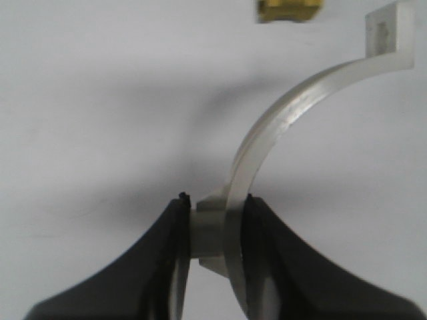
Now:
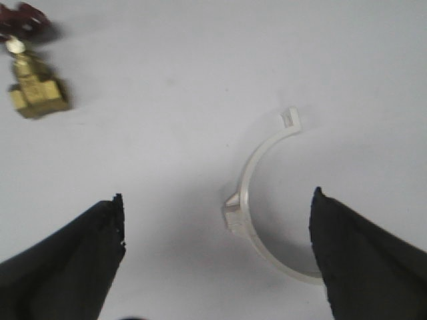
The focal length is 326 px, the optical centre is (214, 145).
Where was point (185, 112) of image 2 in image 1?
[415, 64]
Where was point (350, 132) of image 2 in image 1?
out of view
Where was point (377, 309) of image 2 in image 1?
on the gripper
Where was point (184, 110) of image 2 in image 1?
[415, 62]
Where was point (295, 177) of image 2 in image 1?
out of view
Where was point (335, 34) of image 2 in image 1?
out of view
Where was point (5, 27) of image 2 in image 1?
out of view
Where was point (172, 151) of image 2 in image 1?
[389, 105]
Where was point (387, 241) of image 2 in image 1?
on the gripper
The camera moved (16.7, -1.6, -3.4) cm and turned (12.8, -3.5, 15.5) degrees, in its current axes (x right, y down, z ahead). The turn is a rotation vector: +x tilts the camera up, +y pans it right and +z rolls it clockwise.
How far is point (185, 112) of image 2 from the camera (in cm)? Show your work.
In image 1: (415, 64)
Lens distortion: small
Without the rotation = (415, 64) rotated by (-12.8, 3.5, -15.5) degrees = (413, 84)
Parallax in x = 413 - 185 = 228 px
Pixels from centre = 413 - 214 = 199 px
Depth = (focal length * move right - pixels from centre * move ahead) / parallax = (326 * 16.7 - 199 * (-3.4)) / 228 = (5444.2 - (-676.6)) / 228 = 6120.8 / 228 = 26.8 cm
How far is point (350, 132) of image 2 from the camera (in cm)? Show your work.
In image 1: out of view, so can't triangulate
Estimated depth ≈ 27.7 cm
